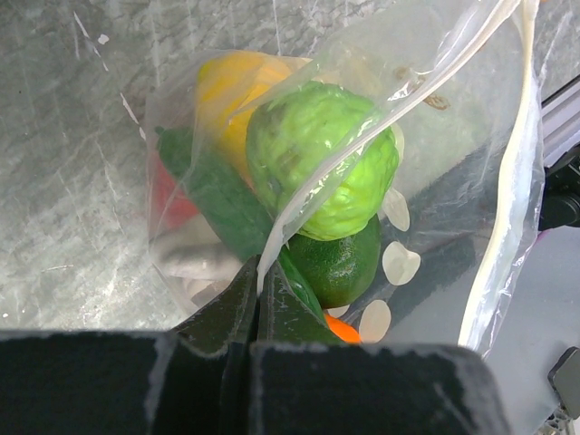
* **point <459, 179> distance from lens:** 45 centimetres
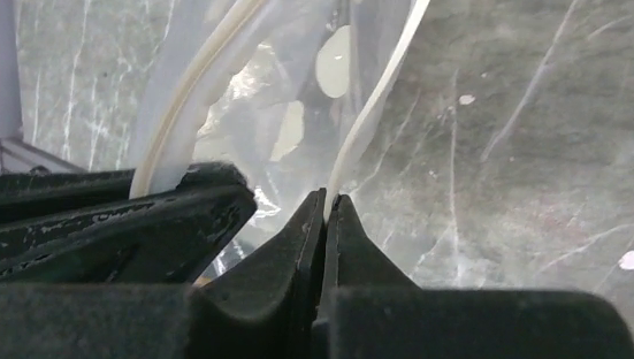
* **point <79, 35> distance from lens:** 51 centimetres
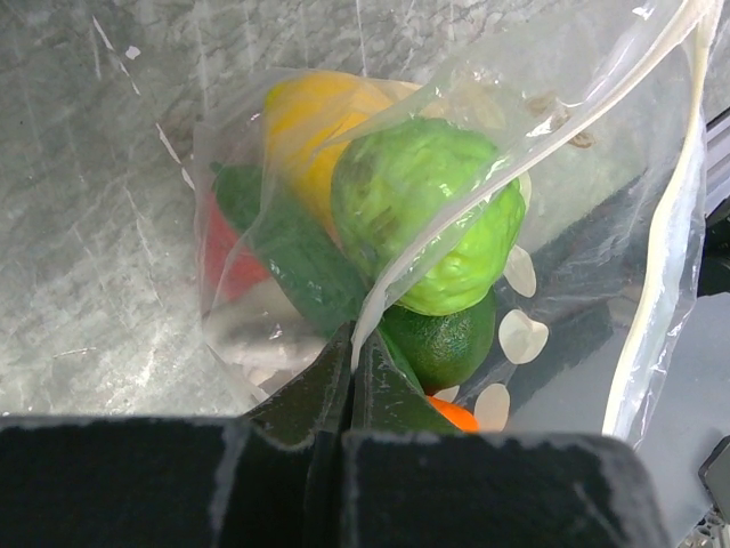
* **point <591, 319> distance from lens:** 47 centimetres
